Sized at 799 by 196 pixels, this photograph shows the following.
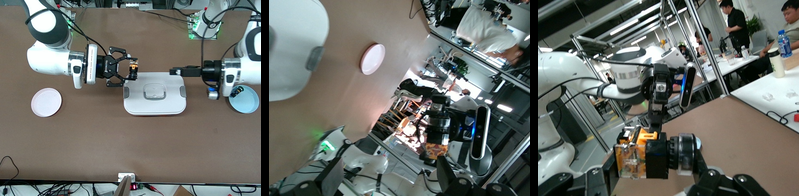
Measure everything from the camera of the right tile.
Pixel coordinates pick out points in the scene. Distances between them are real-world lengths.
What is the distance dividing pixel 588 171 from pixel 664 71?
19.0 centimetres

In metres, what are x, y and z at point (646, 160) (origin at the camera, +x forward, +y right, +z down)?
(0.124, -0.018, 0.049)

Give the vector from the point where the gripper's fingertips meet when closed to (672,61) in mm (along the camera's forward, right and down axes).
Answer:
(189, 19, -142)

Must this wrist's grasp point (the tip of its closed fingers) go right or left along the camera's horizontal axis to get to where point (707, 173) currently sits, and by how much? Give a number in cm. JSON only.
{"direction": "right", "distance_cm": 3.7}

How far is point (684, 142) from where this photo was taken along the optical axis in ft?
0.433

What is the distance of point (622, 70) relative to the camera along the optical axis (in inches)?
15.20

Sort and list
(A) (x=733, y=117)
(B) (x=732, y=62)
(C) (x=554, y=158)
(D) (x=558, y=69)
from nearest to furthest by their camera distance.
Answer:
1. (D) (x=558, y=69)
2. (C) (x=554, y=158)
3. (A) (x=733, y=117)
4. (B) (x=732, y=62)

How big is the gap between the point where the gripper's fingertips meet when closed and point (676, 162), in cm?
4.0

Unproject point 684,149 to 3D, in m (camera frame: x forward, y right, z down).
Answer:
(0.128, 0.013, 0.042)

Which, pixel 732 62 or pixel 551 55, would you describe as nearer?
pixel 551 55

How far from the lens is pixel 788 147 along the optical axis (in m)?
0.638

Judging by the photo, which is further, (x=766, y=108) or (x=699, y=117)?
(x=699, y=117)

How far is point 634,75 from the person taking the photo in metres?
0.393

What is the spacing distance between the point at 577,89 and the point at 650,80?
29.3cm

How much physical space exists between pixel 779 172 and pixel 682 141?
0.629m

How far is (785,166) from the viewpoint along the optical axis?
0.577 m

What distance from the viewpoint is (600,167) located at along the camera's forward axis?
0.398ft

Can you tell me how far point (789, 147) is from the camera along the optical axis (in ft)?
2.085

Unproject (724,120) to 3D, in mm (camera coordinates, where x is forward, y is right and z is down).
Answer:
(1028, 356, 143)

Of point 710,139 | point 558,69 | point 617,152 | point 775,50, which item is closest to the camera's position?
point 617,152

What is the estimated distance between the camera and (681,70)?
0.322m

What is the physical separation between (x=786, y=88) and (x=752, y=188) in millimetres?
1180

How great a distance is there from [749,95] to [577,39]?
1974 mm

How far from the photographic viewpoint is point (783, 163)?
0.591 metres

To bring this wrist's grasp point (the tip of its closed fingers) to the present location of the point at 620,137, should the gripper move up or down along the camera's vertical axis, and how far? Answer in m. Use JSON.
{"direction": "up", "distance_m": 0.028}

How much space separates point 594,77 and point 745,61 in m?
2.142

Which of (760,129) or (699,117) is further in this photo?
(699,117)
